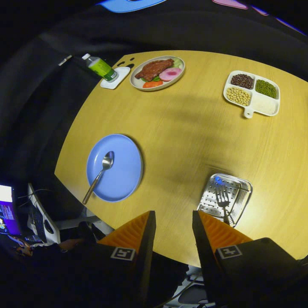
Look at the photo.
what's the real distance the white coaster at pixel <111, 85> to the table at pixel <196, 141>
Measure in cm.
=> 45.8 cm.
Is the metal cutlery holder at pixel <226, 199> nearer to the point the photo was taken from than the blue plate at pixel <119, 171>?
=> Yes.
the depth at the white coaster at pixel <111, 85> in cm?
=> 51.2 cm.
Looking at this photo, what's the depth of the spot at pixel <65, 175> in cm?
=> 52.1 cm.
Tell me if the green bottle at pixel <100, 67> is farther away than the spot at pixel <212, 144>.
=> Yes.
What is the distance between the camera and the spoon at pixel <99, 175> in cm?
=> 40.3 cm.
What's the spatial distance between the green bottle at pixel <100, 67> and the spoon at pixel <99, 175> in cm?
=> 46.2 cm.
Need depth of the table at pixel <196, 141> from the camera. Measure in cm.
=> 31.9 cm.
